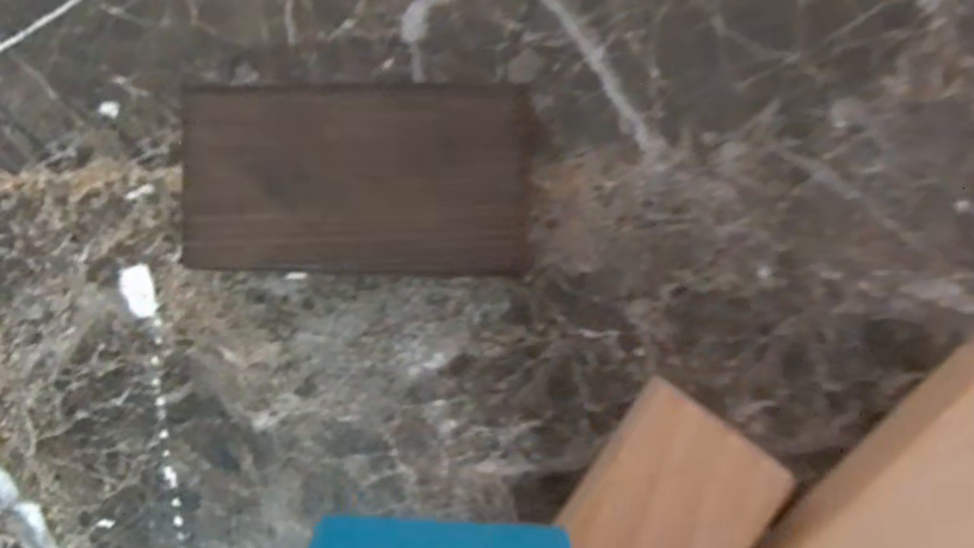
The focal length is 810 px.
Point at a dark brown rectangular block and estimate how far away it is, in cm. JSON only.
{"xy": [359, 176], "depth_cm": 13.4}
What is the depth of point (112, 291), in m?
0.158
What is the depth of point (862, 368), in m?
0.136
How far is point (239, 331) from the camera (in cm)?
15.4
